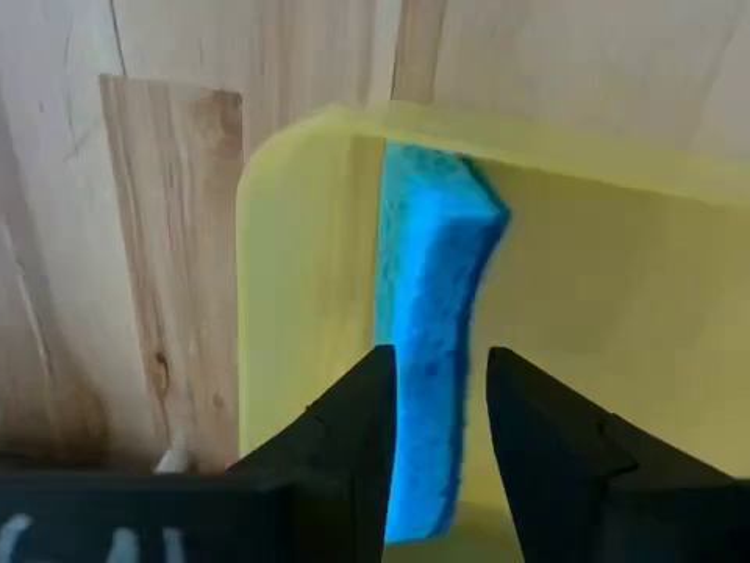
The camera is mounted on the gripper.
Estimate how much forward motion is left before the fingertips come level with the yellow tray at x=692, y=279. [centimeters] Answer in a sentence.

Along the tool axis, the yellow tray at x=692, y=279 sits beyond the tool tip by 6.1 centimeters.

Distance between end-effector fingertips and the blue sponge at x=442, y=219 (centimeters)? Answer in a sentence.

The blue sponge at x=442, y=219 is located 3.4 centimeters from the end effector's fingertips.

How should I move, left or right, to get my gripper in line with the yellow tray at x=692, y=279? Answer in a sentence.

With the gripper as reference, the yellow tray at x=692, y=279 sits to the right.

